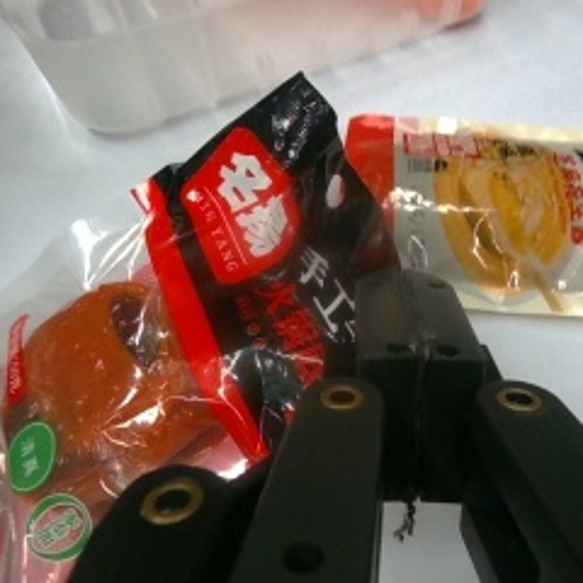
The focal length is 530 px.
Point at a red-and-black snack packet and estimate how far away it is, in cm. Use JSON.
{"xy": [265, 234], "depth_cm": 13.3}
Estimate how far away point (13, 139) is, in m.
0.225
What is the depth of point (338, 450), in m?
0.063
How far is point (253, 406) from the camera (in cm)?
11.3
